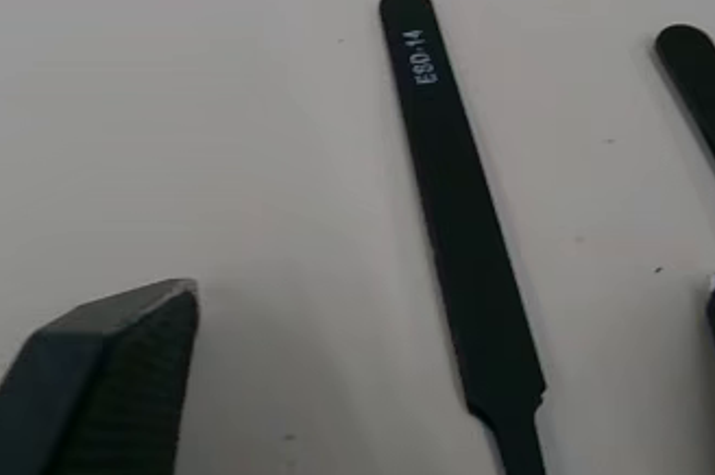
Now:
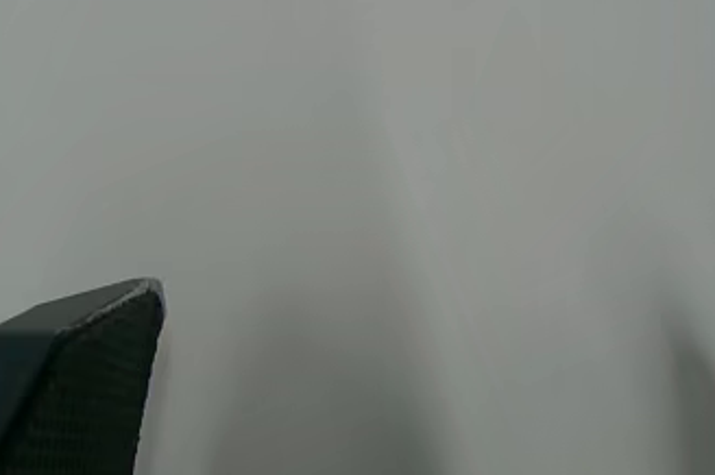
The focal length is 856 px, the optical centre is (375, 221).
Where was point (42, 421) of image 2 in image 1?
on the gripper
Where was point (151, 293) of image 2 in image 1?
on the gripper
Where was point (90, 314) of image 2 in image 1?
on the gripper
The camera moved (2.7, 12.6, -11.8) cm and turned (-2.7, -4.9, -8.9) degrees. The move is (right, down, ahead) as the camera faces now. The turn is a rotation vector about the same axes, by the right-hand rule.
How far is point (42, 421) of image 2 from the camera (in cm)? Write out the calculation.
Same point in image 1: it moves with the camera, so can't triangulate
Estimated depth ~ 6.7 cm
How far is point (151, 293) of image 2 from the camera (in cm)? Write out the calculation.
Same point in image 1: it moves with the camera, so can't triangulate
Estimated depth ~ 9.5 cm
